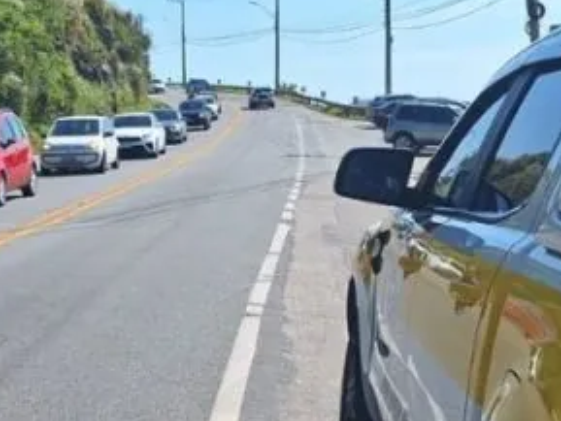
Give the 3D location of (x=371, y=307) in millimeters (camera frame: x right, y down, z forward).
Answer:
(365, 391, 5005)

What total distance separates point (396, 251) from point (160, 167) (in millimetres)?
30970

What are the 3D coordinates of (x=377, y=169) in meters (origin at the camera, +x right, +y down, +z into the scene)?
(0.37, -0.15, 4.76)

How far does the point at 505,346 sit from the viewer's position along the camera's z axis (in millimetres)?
2590

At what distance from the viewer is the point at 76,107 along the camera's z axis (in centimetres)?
5448

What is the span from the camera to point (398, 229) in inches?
185

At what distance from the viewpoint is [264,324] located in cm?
1009

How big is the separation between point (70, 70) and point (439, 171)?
170 feet

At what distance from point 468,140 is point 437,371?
134cm

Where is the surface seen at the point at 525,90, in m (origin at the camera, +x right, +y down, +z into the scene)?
(0.73, -0.36, 3.80)

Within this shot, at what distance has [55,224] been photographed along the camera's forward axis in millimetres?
18421

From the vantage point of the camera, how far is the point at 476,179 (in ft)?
13.0

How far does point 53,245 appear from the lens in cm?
1550

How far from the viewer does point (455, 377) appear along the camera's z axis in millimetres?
3044

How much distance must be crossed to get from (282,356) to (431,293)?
5.32 metres

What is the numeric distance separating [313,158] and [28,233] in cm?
2316

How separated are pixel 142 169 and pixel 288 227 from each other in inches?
661

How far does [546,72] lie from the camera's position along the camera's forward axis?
3619 mm
